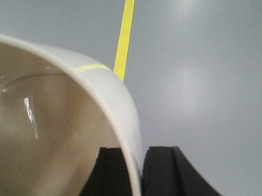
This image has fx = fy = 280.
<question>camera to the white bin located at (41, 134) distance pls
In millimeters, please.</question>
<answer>Roughly 198 millimeters.</answer>
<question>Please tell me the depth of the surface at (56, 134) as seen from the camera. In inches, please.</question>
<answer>Roughly 7.8 inches.</answer>
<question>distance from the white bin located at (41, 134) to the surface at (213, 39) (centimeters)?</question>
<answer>Roughly 144.8 centimeters.</answer>
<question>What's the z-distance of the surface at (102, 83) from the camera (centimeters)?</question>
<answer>Roughly 13.0 centimeters.</answer>
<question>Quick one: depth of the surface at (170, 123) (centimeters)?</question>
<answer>Roughly 118.6 centimeters.</answer>
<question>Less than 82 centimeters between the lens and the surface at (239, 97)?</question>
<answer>No.</answer>
